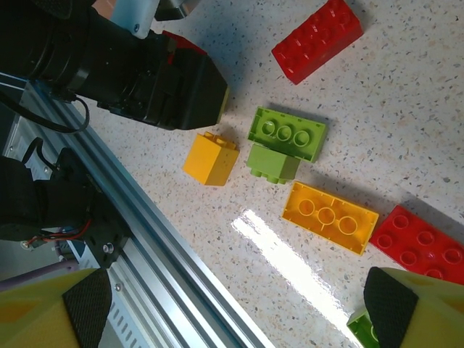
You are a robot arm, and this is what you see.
Please report the distance between the lens and the orange brick near (330, 217).
20.6 cm

teleop here, will the yellow cube brick near (210, 158) fit between the pads at 2 cm open? Write 1 for yes and 0 for no.
0

What is the depth value of the long red brick near (317, 40)?
21.9 cm

Jaw opening for the smaller green brick near (272, 163)?
2.3 cm

How long is the smaller green brick near (272, 163), as best you can tell?
4.1 cm

Let me know the depth of the cropped red brick near (420, 243).
17.2 cm

